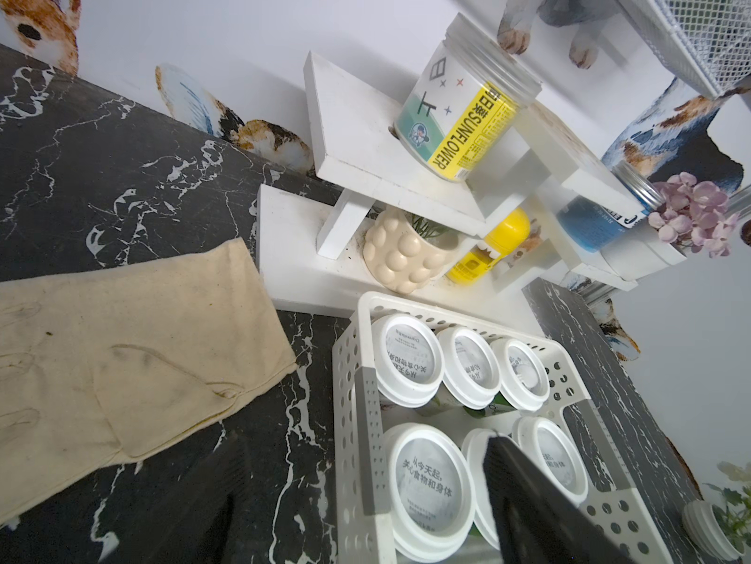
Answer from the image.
[request] Specify the displacement of the fingertips to the white perforated basket near (x=615, y=510), resolved along the gripper's left-right, up-down and forward-back axes.
(A) 25.5cm left; 26.3cm down; 12.6cm forward
(B) 25.5cm right; 26.3cm down; 12.6cm forward
(C) 25.5cm right; 26.3cm up; 12.6cm forward
(D) 25.5cm left; 26.3cm up; 12.6cm forward
[reply] B
[request] Specify the displacement of the fingertips to the tall jar near (x=474, y=87), resolved along the gripper's left-right, up-down and forward-back axes.
(A) 7.4cm right; 9.9cm down; 19.3cm forward
(B) 7.4cm left; 9.9cm down; 19.3cm forward
(C) 7.4cm right; 9.9cm up; 19.3cm forward
(D) 7.4cm left; 9.9cm up; 19.3cm forward
[reply] C
[request] Is the fingertip distance to the beige glove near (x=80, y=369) shorter than 30cm?
(A) No
(B) Yes
[reply] B
